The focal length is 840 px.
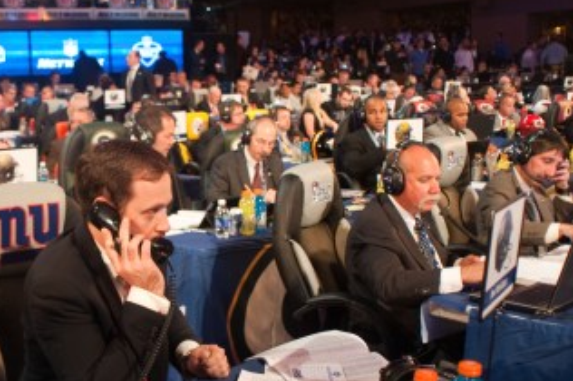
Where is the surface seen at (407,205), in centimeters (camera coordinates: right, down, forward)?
(50, 7, 372)

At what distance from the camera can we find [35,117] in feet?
39.8

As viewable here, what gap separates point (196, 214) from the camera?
5.73 metres

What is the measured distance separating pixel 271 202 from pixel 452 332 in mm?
2248

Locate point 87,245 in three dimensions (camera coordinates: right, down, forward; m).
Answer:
(-0.58, 0.16, 2.41)

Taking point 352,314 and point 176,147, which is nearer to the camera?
point 352,314

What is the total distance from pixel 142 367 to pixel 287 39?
27.9 metres

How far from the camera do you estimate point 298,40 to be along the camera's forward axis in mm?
28367

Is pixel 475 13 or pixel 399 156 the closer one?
pixel 399 156

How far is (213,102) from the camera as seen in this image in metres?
12.1

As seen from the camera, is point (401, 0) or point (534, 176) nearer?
point (534, 176)

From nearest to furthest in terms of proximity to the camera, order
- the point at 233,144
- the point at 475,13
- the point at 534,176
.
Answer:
1. the point at 534,176
2. the point at 233,144
3. the point at 475,13

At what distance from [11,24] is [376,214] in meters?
15.9

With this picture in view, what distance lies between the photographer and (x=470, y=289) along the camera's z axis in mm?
3576

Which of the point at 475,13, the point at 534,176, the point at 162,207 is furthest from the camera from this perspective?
the point at 475,13

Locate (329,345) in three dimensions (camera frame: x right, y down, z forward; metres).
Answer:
(0.13, 0.51, 2.81)

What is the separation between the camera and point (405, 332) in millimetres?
3857

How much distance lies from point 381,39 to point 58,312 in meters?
23.7

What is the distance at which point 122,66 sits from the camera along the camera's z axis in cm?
2011

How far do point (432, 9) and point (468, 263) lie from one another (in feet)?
79.7

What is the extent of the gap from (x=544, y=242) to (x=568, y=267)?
1.14 meters

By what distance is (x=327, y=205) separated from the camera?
4387mm

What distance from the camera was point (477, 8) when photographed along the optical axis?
82.4 ft
